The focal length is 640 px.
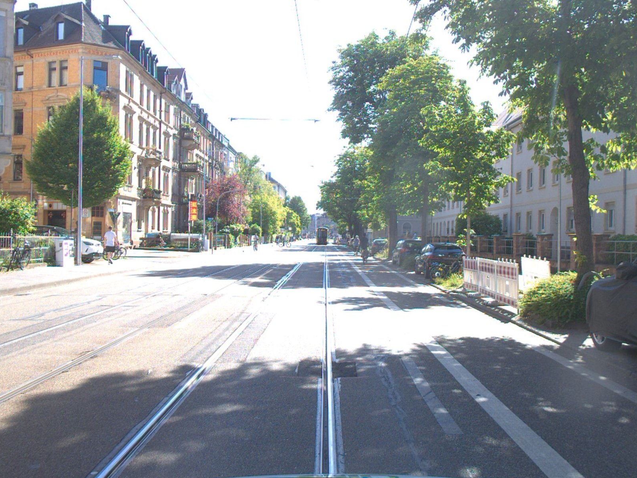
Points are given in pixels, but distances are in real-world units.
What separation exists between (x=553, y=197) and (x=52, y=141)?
31291 millimetres

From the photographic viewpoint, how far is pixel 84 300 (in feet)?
48.9

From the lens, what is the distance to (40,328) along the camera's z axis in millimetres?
10507

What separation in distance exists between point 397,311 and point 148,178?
49.8 metres

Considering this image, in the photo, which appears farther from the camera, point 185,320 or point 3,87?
point 3,87

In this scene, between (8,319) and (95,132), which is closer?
(8,319)

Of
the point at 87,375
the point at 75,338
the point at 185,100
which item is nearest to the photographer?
the point at 87,375

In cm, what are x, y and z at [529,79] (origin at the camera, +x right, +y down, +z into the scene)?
(543, -389, 1654)

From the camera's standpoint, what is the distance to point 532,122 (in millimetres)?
15702

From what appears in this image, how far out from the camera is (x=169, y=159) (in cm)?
6824

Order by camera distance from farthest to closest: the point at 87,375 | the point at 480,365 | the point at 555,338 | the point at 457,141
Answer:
1. the point at 457,141
2. the point at 555,338
3. the point at 480,365
4. the point at 87,375

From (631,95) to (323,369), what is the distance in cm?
880

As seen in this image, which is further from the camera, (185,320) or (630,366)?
(185,320)

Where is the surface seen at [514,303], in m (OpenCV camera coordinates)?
(4.57, 1.43, 15.01)

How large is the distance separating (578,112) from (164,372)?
9.91 meters

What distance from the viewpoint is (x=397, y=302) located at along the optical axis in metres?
15.6

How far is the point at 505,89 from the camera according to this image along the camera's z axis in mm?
13609

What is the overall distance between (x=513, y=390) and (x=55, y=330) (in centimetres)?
711

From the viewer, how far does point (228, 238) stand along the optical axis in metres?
72.1

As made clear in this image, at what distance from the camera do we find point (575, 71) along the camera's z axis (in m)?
12.7

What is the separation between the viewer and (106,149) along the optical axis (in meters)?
36.5

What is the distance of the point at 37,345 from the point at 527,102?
12528 millimetres

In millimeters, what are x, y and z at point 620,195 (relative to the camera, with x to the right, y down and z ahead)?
(15427, -2116, 32914)
